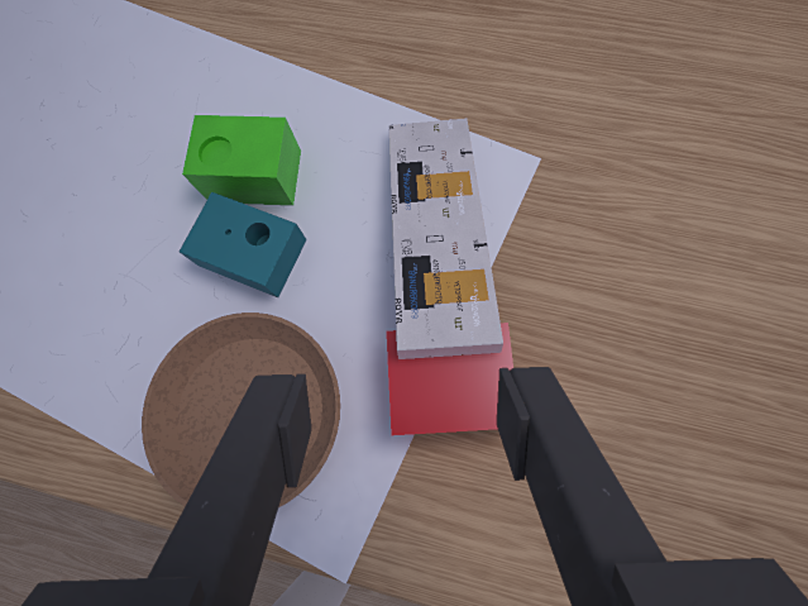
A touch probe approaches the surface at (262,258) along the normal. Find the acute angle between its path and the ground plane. Approx. 90°
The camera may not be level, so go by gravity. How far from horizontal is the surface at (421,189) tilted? Approx. 15°
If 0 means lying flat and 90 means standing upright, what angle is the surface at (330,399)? Approx. 51°
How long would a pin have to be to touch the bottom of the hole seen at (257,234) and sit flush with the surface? Approx. 2cm
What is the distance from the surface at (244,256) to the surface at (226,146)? Approx. 8cm
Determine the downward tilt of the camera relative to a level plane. Approx. 75°
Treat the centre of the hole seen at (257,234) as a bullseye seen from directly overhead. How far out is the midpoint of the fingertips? Approx. 16cm
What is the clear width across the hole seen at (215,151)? Approx. 2cm
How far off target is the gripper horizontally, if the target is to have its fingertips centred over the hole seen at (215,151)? Approx. 22cm
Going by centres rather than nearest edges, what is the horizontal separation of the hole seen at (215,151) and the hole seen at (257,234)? Approx. 6cm
